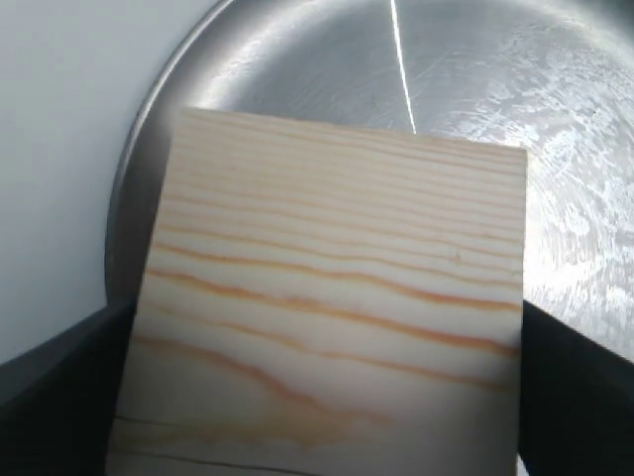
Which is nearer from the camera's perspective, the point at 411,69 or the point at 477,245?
the point at 477,245

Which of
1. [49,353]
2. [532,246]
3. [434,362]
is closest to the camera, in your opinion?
[49,353]

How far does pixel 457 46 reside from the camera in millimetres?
203

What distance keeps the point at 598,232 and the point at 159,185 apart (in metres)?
0.179

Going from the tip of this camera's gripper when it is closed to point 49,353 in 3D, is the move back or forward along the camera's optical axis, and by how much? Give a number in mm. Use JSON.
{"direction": "back", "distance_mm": 34}

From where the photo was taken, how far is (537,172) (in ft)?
0.659

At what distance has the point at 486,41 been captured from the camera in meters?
0.202

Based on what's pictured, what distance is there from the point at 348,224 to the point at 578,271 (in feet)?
0.429

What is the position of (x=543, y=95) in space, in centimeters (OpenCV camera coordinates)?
(9.3, -5.0, 20.1)

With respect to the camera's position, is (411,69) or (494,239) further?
(411,69)

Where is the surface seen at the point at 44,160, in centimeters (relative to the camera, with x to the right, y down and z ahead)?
(-11.5, -2.4, 20.8)

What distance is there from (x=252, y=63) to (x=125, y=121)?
0.059 m

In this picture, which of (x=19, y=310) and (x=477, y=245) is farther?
(x=19, y=310)

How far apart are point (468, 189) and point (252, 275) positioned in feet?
0.180

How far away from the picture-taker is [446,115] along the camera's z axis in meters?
0.202

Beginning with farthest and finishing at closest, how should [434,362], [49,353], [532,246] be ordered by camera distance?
[532,246] > [434,362] > [49,353]

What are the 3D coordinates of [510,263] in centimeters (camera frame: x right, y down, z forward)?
(4.4, 1.0, 11.2)

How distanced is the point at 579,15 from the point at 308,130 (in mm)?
146

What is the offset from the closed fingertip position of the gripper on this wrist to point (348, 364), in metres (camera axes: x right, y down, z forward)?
(0.005, -0.002, -0.014)

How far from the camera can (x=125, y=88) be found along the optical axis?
210 millimetres

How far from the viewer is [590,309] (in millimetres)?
198

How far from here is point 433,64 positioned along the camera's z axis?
20.3 cm

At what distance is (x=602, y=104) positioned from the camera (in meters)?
0.200

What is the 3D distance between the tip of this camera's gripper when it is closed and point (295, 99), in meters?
0.117

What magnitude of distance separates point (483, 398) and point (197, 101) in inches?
6.11

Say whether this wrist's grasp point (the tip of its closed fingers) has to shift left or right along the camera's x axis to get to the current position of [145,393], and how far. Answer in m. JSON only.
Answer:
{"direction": "left", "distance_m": 0.038}

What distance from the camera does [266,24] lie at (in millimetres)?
201
